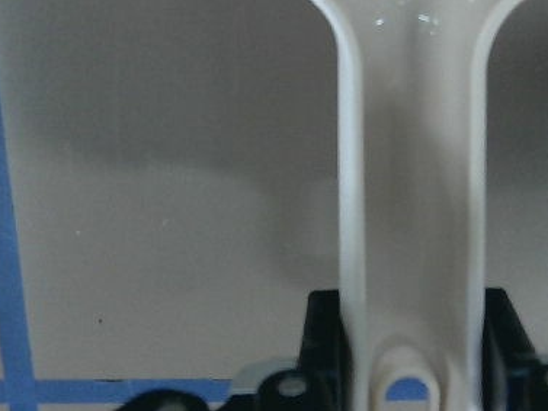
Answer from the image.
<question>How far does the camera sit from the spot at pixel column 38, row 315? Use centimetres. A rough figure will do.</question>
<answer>24 cm.</answer>
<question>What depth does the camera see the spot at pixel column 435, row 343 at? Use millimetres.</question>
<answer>157 mm.</answer>
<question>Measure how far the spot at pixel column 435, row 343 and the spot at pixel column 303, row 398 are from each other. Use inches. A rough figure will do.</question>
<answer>2 in.</answer>
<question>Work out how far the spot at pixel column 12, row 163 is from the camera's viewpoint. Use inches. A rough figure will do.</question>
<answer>9 in.</answer>
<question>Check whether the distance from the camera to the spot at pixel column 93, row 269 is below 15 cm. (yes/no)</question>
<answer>No.</answer>
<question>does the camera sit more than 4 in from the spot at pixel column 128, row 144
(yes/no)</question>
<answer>Yes.</answer>
